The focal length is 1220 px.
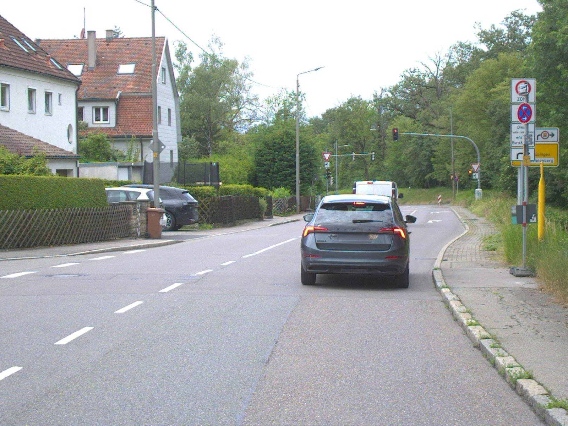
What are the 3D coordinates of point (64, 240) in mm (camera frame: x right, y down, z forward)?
(-5533, 691, 30615)

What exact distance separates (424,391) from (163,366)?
7.96 feet

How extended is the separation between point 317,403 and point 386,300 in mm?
8415

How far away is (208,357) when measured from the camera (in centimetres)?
1118

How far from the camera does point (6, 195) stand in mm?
29110

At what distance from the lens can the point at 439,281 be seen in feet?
68.6

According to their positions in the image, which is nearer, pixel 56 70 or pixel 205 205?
pixel 205 205

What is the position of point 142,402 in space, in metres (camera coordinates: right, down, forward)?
(-1.01, 1.35, 8.75)

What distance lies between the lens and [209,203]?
47885 millimetres

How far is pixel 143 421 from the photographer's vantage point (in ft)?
26.7

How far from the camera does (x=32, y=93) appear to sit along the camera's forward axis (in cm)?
5576

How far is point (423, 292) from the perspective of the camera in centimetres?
1850

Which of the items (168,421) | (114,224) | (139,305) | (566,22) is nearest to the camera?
(168,421)

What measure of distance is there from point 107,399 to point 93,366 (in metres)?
1.76

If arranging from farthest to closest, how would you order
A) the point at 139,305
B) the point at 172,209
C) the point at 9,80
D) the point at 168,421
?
the point at 9,80 > the point at 172,209 > the point at 139,305 > the point at 168,421

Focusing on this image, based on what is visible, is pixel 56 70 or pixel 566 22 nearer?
pixel 566 22

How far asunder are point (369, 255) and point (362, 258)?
13 cm

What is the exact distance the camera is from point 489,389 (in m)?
9.72

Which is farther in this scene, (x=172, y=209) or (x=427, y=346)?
(x=172, y=209)

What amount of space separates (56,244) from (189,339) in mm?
18340

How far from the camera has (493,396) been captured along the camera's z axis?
367 inches

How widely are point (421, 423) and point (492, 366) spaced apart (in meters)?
2.96

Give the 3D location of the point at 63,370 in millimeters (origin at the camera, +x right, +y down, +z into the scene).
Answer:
(-1858, 1318, 10235)
